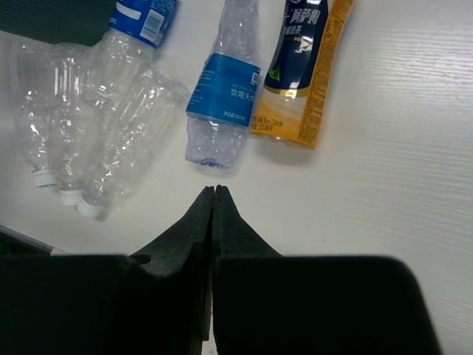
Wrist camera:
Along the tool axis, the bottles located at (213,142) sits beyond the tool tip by 155 millimeters.
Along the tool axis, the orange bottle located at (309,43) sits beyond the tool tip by 176 millimeters.
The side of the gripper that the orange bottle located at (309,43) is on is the right.
